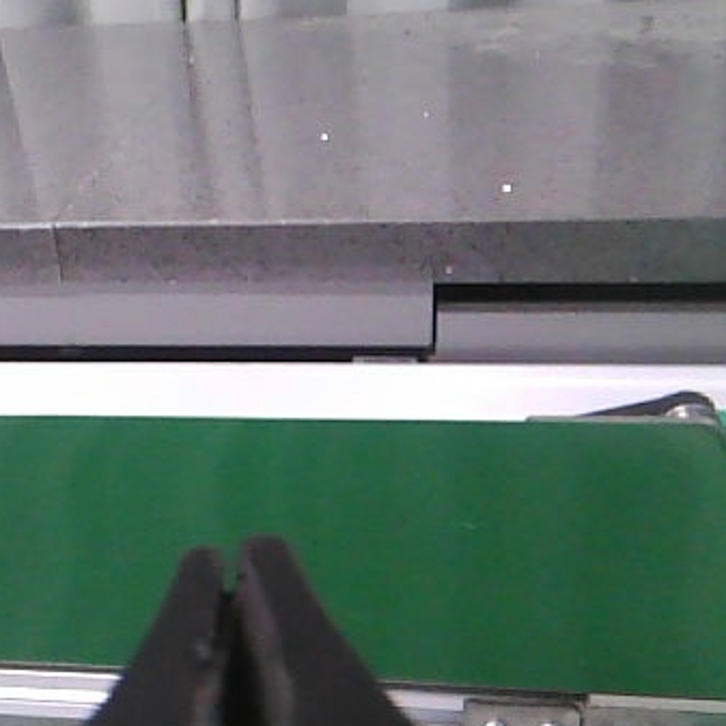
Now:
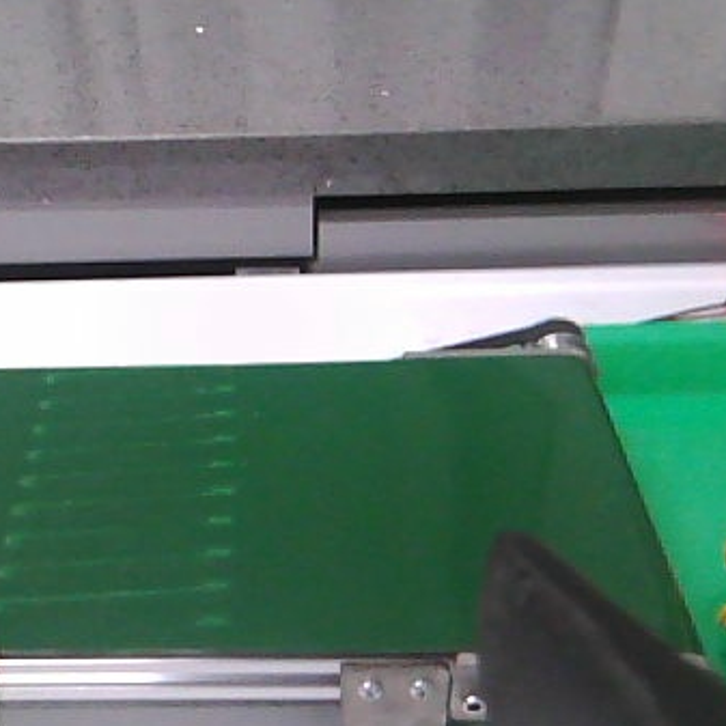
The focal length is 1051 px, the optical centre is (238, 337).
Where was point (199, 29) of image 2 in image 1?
[323, 137]
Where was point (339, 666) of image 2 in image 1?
[462, 703]
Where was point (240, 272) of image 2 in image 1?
[357, 360]
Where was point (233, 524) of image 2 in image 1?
[353, 564]
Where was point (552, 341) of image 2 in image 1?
[683, 412]
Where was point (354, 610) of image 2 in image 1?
[479, 648]
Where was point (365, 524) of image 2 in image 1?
[490, 570]
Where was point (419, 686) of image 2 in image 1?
out of view
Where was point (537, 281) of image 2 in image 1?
[664, 376]
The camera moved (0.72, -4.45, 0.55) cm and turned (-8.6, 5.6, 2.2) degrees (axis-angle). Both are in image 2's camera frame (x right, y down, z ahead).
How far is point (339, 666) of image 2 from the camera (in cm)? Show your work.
In image 1: (462, 703)
Lens distortion: small
Without the rotation = (462, 703) rotated by (8.6, -5.6, -2.2) degrees = (360, 523)
Disparity in y = 523 − 666 = -143 px
Pixels from centre = 523 − 337 = 186 px
Depth = (focal length × move down − pixels from centre × move ahead) ÷ disparity = (1051 × (-4.45) − 186 × 0.55) ÷ (-143) = (-4676.95 − 102.3) ÷ (-143) = -4779.25 ÷ (-143) = 33.4 cm
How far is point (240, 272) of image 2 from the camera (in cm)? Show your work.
In image 1: (357, 360)
Lens distortion: small
Without the rotation = (357, 360) rotated by (8.6, -5.6, -2.2) degrees = (252, 199)
Disparity in y = 199 − 272 = -73 px
Pixels from centre = 199 − 337 = -138 px
Depth = (focal length × move down − pixels from centre × move ahead) ÷ disparity = (1051 × (-4.45) − (-138) × 0.55) ÷ (-73) = (-4676.95 − (-75.9)) ÷ (-73) = -4601.05 ÷ (-73) = 63.0 cm
